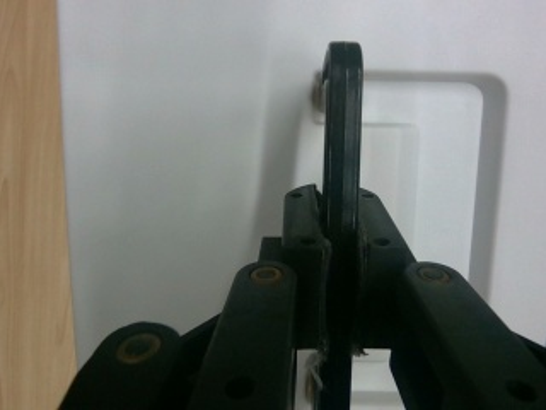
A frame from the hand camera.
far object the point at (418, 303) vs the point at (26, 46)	the point at (26, 46)
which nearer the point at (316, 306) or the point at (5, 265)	the point at (316, 306)
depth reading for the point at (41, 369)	13.5 inches
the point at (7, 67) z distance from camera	13.4 inches
